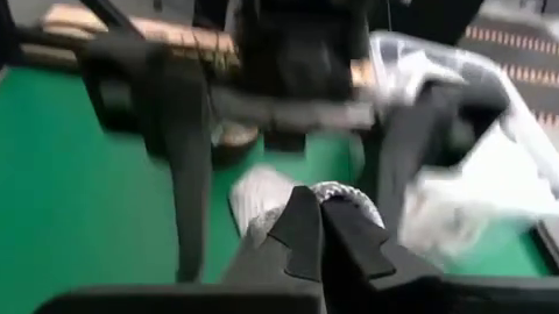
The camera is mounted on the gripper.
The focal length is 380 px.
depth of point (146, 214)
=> About 16.0 inches.
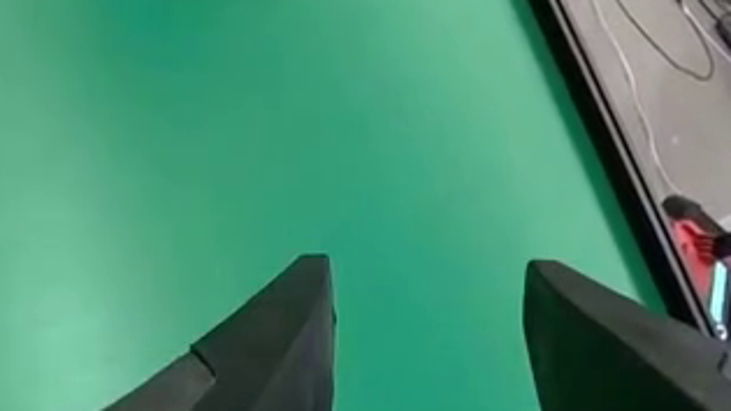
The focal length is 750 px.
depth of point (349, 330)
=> About 14.4 inches.
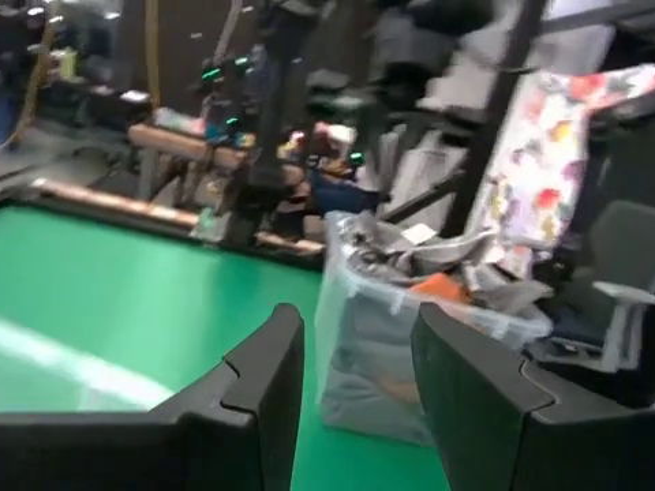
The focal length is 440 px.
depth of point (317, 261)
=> About 34.3 inches.
